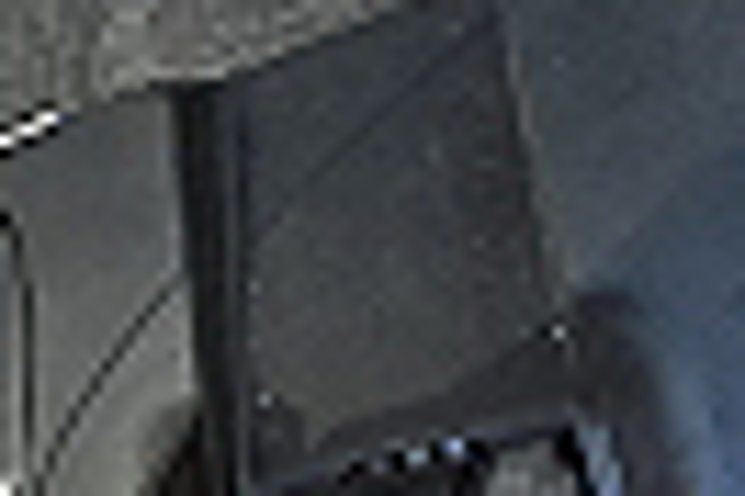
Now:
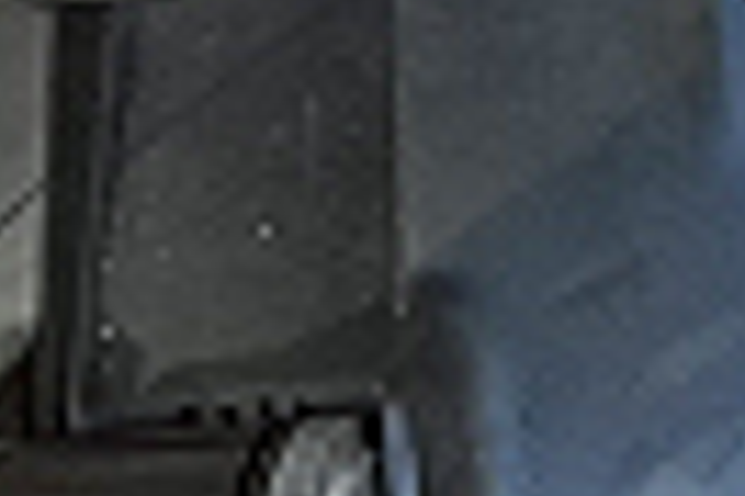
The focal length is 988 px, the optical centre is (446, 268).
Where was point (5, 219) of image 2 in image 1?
[154, 304]
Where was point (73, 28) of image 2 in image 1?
[189, 112]
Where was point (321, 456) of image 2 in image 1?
[528, 483]
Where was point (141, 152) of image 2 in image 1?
[270, 221]
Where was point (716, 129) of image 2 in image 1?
out of view
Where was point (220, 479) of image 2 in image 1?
out of view
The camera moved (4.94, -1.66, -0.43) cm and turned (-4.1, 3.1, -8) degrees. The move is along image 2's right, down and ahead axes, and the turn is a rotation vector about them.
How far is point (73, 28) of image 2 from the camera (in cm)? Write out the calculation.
In image 1: (189, 112)
Lens distortion: small
Corrected for the turn = (189, 112) rotated by (4.1, -3.1, 8) degrees = (157, -4)
Disparity in x = 157 − 73 = 84 px
Pixels from centre = 157 − 446 = -289 px
Depth = (focal length × move right − pixels from centre × move ahead) ÷ disparity = (988 × 4.94 − (-289) × (-0.43)) ÷ 84 = (4880.72 − 124.27) ÷ 84 = 4756.45 ÷ 84 = 56.6 cm
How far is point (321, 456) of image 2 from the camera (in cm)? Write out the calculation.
In image 1: (528, 483)
Lens distortion: small
Corrected for the turn = (528, 483) rotated by (4.1, -3.1, 8) degrees = (448, 415)
Disparity in x = 448 − 321 = 127 px
Pixels from centre = 448 − 446 = 2 px
Depth = (focal length × move right − pixels from centre × move ahead) ÷ disparity = (988 × 4.94 − 2 × (-0.43)) ÷ 127 = (4880.72 − (-0.86)) ÷ 127 = 4881.58 ÷ 127 = 38.4 cm
